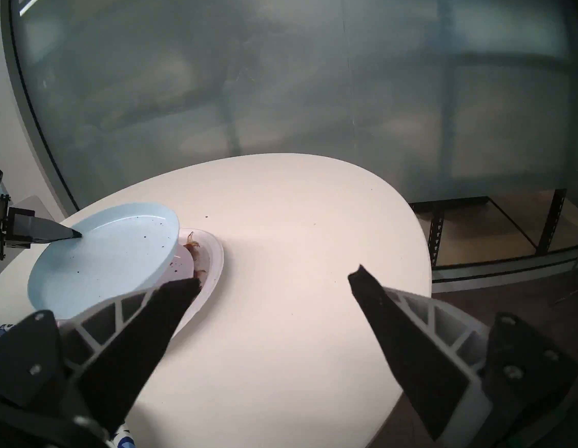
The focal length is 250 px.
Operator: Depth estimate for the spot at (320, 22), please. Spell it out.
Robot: sixty-five centimetres
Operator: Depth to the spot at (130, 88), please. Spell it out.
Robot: eighty centimetres
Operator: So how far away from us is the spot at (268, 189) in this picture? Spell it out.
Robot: fifty-four centimetres
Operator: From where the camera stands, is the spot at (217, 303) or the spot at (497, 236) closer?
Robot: the spot at (217, 303)
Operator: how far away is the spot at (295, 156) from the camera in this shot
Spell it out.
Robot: seventy centimetres
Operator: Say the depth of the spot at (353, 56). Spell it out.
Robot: seventy centimetres
